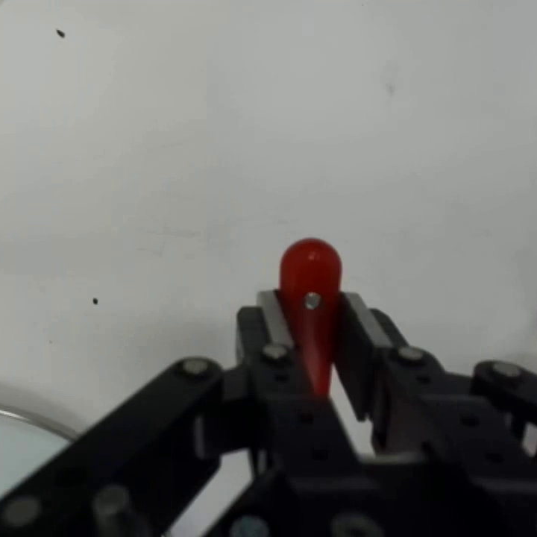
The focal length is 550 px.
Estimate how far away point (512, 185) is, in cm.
27.0
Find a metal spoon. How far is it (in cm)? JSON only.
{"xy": [310, 272], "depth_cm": 15.7}
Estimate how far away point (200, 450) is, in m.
0.121
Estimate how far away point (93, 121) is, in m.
0.239
